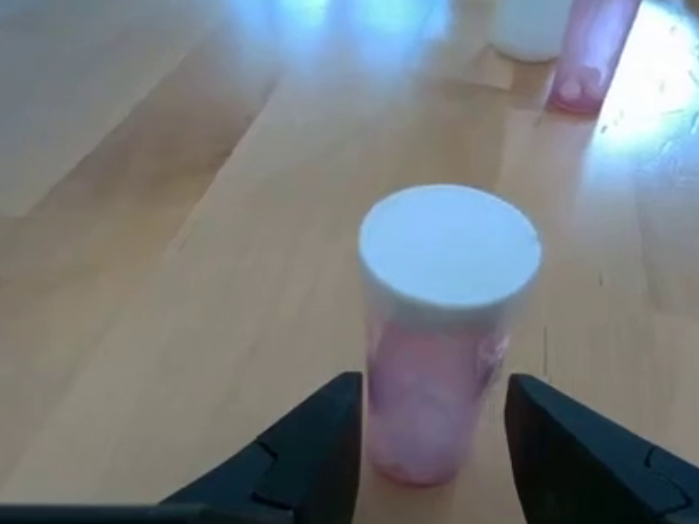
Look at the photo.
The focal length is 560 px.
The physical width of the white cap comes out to 0.03 meters.
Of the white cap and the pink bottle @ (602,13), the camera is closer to the white cap.
